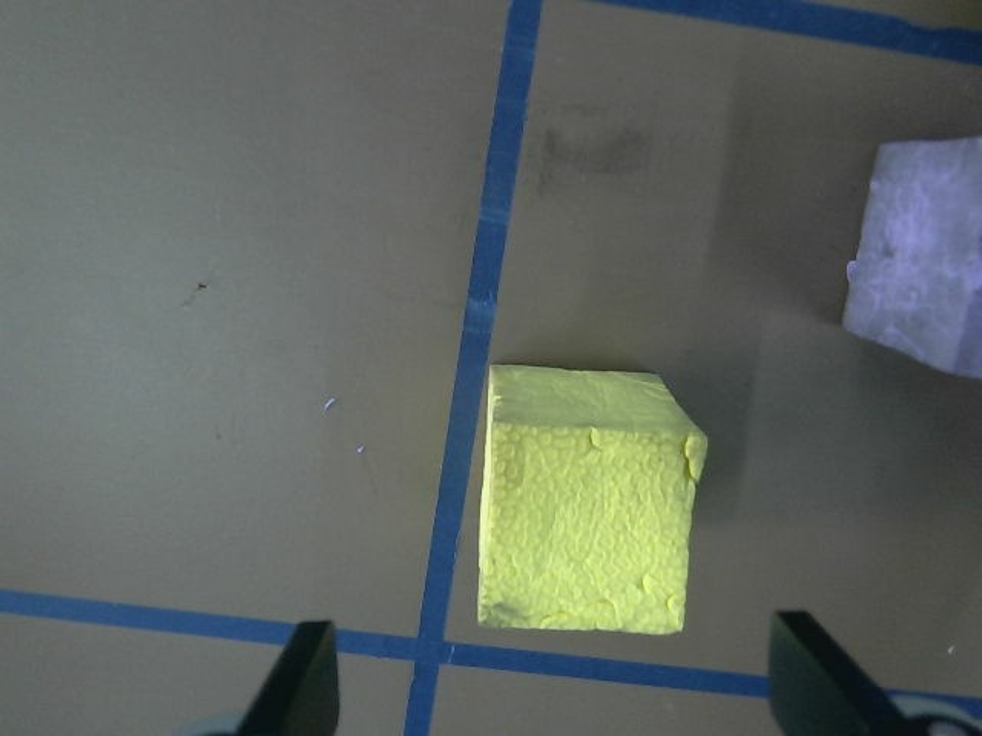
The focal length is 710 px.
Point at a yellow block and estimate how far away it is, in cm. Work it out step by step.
Position in the image: (583, 506)
Opposite edges: (482, 495), (692, 508)
Size in the image = sqrt((692 - 482)^2 + (508 - 495)^2) = 210 px
Real size ≈ 5.6 cm
Depth = focal length * real size / size in the image = 710 * 5.6 / 210 = 18.9 cm
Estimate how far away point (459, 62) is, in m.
0.222
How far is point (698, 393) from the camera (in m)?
0.251
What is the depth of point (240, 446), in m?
0.253
